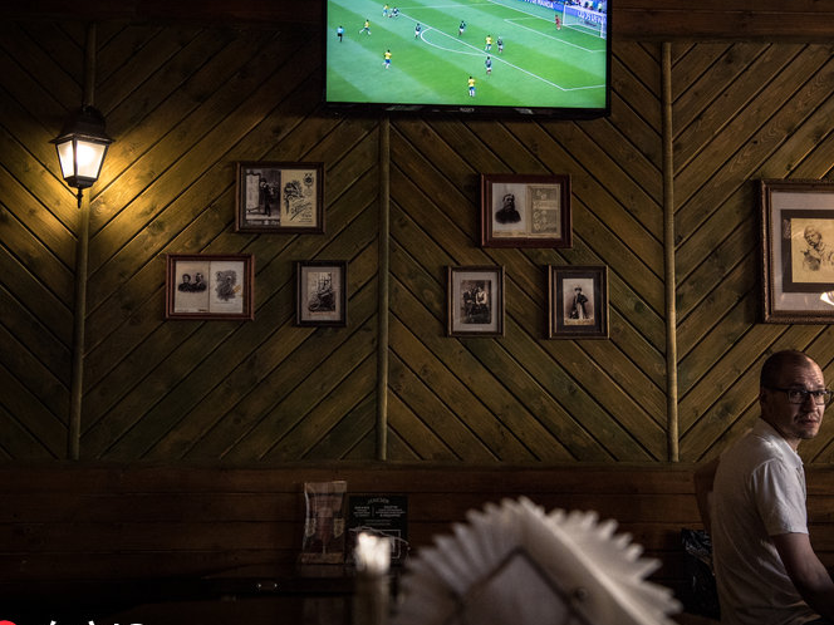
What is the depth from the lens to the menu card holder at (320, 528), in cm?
460.5
